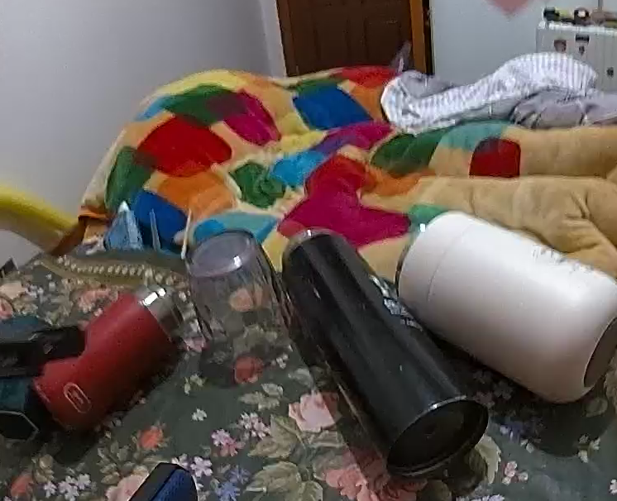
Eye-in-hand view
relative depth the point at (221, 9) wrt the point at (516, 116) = 1.66 meters.
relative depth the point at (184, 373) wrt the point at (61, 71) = -1.18 meters.
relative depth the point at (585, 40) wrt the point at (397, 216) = 0.78 meters.
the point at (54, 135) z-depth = 1.57 meters.
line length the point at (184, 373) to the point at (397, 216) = 0.41 meters.
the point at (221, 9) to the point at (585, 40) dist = 1.77 meters.
